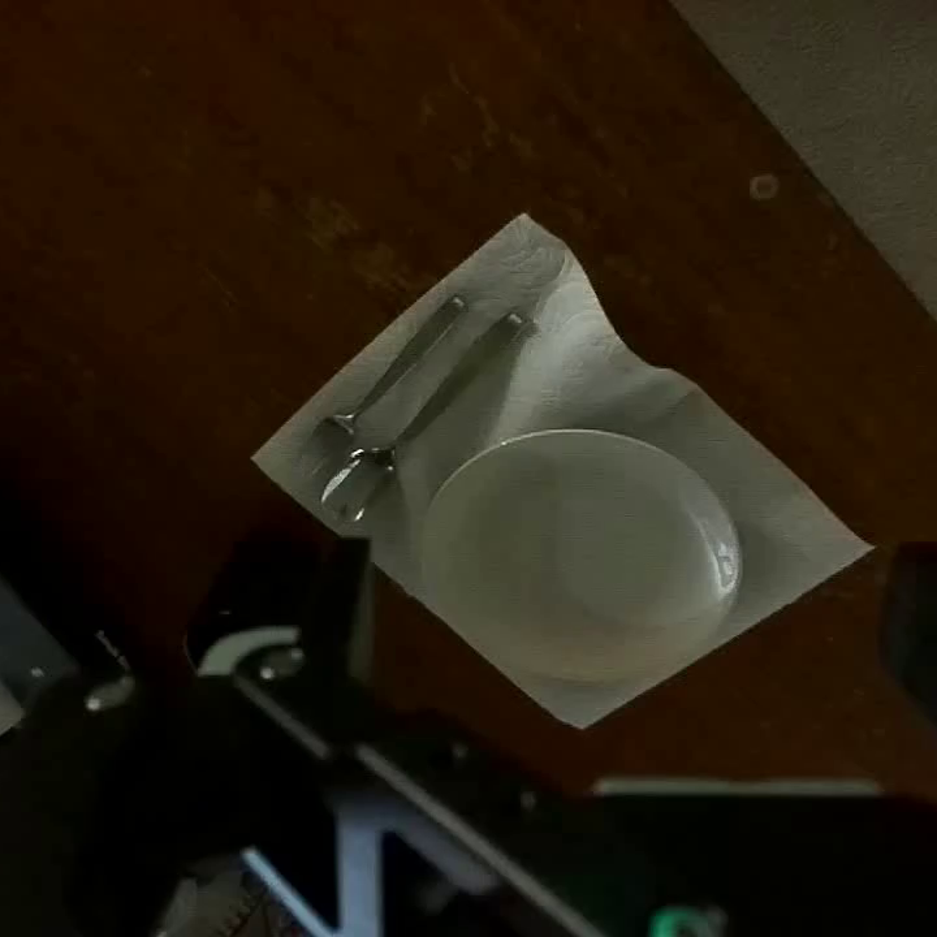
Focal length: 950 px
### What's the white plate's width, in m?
~0.216 m.

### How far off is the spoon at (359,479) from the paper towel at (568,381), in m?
~0.167 m.

